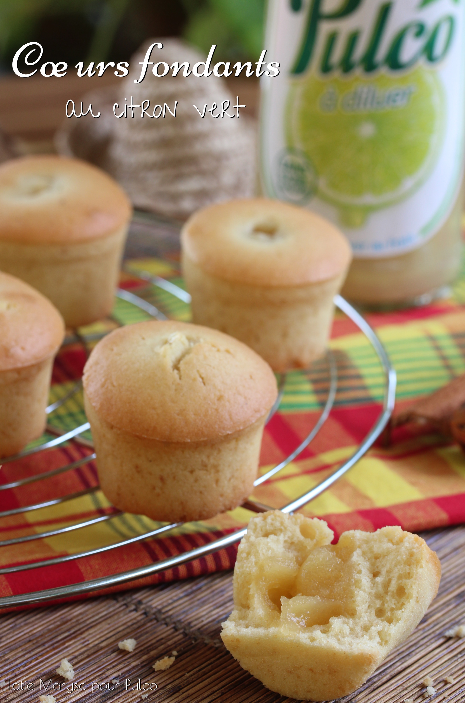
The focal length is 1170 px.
**Question:** Give the 3D distance separating the muffin top dome near column 177, row 382 and the mini muffin with cracked top near column 176, row 419. Tell me briefly.
**Answer:** It's about 1.2 cm.

**Question:** What would the muffin top dome near column 177, row 382 measure tip to tip? Tell me briefly.
**Answer:** Around 5.5 cm long.

**Question:** I need the width of the mini muffin with cracked top near column 176, row 419. Tell me briefly.
**Answer:** That'd be about 5.8 cm.

**Question:** what is distance of the mini muffin with cracked top near column 176, row 419 to the camera
Tell me briefly.
**Answer:** I'd estimate 32.7 cm.

**Question:** What's the depth to the muffin top dome near column 177, row 382? Tell me briefly.
**Answer:** Maybe 33.3 cm.

